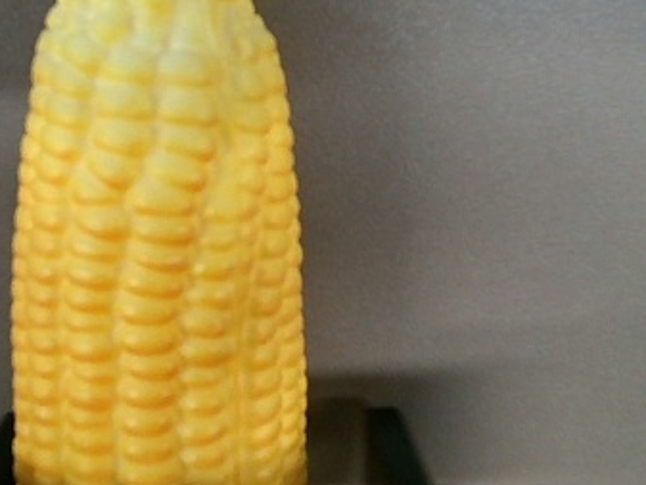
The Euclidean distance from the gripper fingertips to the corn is 8.1cm.
